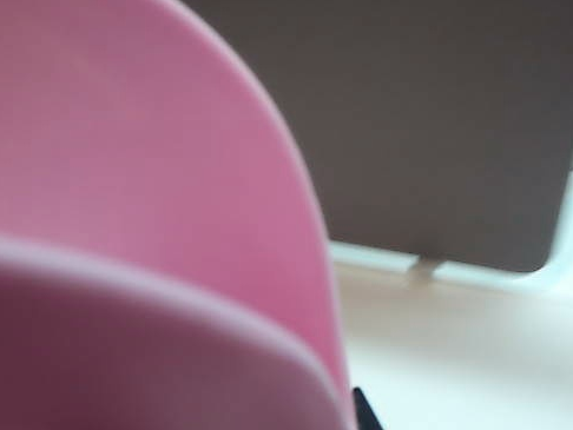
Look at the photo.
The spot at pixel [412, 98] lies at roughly 39.6cm from the camera.
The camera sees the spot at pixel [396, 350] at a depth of 42.5cm.
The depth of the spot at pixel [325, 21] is 39.0cm.
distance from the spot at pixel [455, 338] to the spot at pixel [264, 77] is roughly 26.2cm
